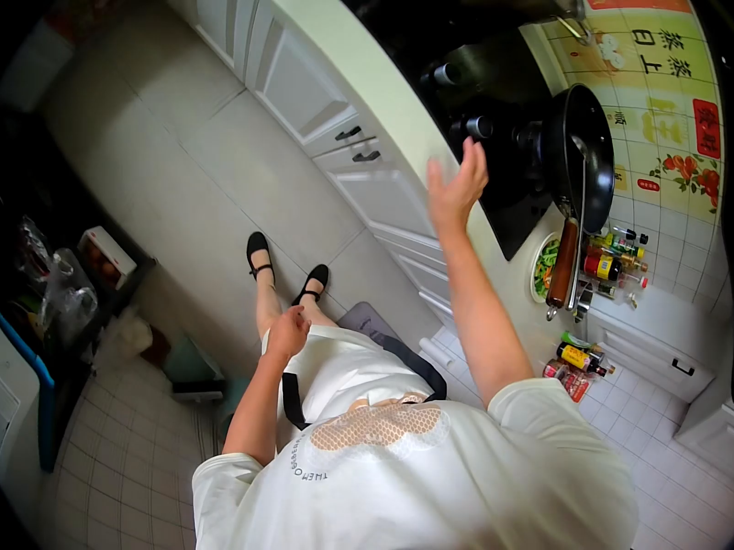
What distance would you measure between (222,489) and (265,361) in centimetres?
23.5

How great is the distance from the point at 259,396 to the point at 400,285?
103.8 cm

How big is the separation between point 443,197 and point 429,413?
0.271 meters

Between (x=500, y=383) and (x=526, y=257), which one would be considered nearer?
(x=500, y=383)

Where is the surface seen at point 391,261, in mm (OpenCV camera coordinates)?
(111, -62, 1290)

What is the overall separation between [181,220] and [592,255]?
1.457 m

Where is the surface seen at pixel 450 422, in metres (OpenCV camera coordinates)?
(0.080, 0.143, 0.238)

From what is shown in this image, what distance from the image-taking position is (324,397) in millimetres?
427

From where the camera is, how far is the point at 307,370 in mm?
554

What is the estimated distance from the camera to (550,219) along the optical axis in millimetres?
604

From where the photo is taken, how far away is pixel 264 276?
1009 mm

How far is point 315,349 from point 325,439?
0.377 metres

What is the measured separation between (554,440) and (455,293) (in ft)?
0.783

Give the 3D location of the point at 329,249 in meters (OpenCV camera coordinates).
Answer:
(-0.159, -0.107, 1.186)

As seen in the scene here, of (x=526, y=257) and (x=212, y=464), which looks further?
(x=526, y=257)

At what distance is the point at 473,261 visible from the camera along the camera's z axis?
0.362 m

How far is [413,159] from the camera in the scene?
16.37 inches

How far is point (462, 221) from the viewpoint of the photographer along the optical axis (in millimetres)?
366

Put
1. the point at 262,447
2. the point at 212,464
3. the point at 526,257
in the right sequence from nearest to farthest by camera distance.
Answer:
the point at 212,464 < the point at 262,447 < the point at 526,257

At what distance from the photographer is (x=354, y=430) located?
257 millimetres

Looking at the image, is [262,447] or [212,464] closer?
[212,464]

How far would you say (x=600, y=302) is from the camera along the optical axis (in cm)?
72.8

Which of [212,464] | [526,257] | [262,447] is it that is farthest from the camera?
[526,257]
